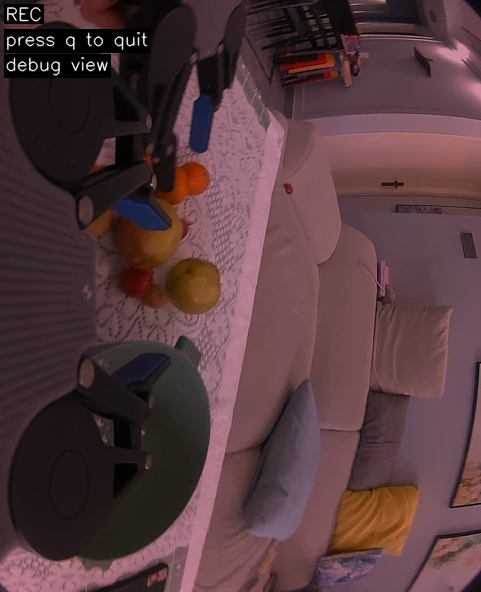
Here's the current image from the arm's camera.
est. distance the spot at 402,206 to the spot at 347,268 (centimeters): 191
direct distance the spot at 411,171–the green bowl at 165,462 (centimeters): 307
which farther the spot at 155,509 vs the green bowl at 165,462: green bowl at 165,462
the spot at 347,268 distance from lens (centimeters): 126
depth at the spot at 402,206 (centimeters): 244
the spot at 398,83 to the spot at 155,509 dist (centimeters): 308
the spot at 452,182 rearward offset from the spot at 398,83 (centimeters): 40
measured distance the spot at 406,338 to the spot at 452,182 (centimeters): 225
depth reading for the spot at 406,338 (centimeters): 112
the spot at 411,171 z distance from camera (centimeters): 220
